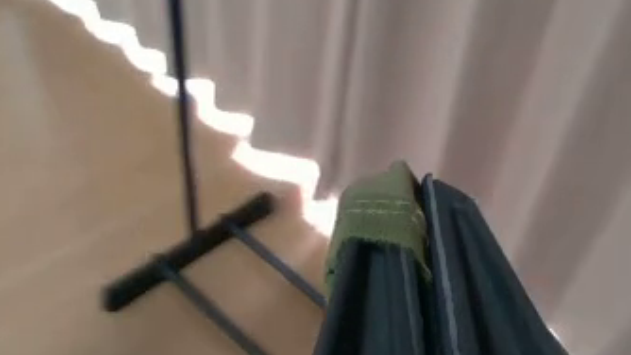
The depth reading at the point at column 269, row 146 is 1.3 m.
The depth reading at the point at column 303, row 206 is 1.2 m.
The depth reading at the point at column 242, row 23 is 1.2 m.
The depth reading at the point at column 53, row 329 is 1.0 m.
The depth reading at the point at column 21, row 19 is 1.6 m.
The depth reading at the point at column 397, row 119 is 1.0 m.
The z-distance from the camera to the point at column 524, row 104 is 0.9 m.
